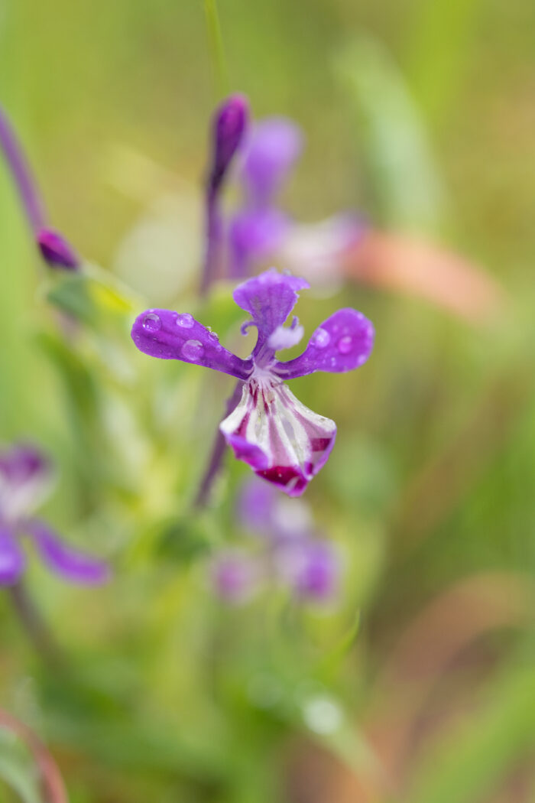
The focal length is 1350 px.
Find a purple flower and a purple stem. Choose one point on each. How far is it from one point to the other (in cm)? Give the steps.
Purple flower: pixel (264, 375), depth: about 11.8 cm
Purple stem: pixel (215, 453), depth: about 13.0 cm
Offset in the image plane: about 0.9 cm
Depth offset = 13.0 - 11.8 = 1.2 cm
Straight-line distance = sqrt(offset in the image plane^2 + depth offset^2) = sqrt(0.9^2 + 1.2^2) = 1.5 cm
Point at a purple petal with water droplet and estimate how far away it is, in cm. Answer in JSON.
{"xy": [184, 341], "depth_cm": 11.5}
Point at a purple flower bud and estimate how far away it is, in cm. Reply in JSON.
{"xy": [227, 135], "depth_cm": 13.2}
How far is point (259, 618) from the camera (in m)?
0.192
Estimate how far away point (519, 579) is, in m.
0.195
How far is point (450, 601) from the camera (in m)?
0.197
